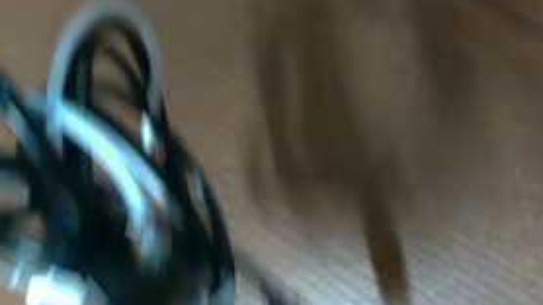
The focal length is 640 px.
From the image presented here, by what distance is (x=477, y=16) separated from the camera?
23.1cm

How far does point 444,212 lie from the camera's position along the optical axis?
0.225 meters

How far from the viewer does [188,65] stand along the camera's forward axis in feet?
0.900

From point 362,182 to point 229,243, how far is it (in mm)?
58

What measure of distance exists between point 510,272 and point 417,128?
0.186ft

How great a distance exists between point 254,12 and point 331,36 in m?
0.035

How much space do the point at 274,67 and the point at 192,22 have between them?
0.046 m

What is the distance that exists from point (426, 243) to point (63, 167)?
12.8 centimetres

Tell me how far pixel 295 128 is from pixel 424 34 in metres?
0.056

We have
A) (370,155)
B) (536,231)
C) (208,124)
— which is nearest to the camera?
(536,231)

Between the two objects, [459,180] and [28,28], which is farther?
[28,28]

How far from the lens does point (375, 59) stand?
24.2cm

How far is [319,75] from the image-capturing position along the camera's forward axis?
250mm

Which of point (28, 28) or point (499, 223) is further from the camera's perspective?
point (28, 28)

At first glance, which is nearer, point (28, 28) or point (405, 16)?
point (405, 16)

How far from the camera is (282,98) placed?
0.254 metres

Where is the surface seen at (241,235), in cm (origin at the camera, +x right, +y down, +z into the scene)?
(-1.3, 3.3, 25.2)

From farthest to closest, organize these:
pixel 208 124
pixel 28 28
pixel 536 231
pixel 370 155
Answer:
1. pixel 28 28
2. pixel 208 124
3. pixel 370 155
4. pixel 536 231

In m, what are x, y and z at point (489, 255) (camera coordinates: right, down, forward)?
(0.069, 0.034, 0.217)

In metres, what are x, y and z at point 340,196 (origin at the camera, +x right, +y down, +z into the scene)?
(0.024, 0.016, 0.239)

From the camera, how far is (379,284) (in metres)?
0.229

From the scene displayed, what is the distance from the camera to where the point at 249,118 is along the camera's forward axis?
0.259 metres

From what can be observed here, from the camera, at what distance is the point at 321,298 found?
23.6 centimetres
